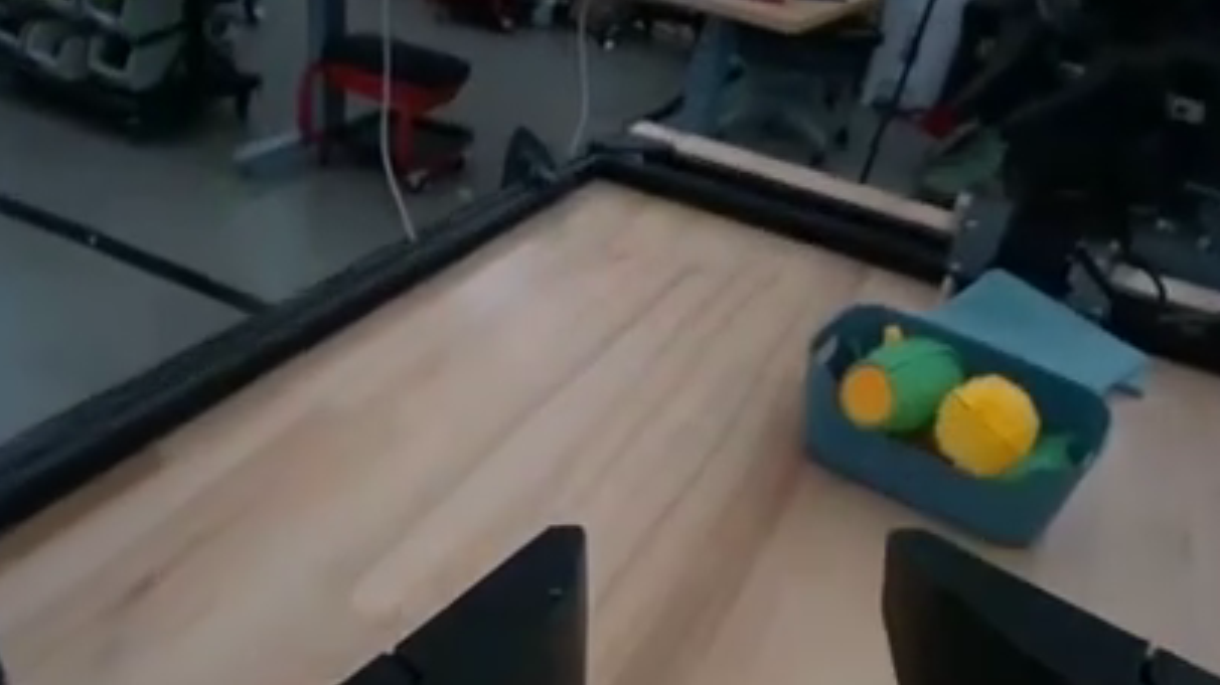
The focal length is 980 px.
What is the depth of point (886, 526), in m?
0.50
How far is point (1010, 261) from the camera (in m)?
0.75
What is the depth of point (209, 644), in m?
0.37
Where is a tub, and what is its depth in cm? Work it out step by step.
Pixel: (922, 478)
Opposite edges: (811, 361), (1080, 485)
Size in the image = √((1080 - 811)² + (485 - 361)²) = 296 px
True size ≈ 14.9 cm
Distance from the camera = focal length · true size / size in the image = 980 · 14.9 / 296 = 49.3 cm
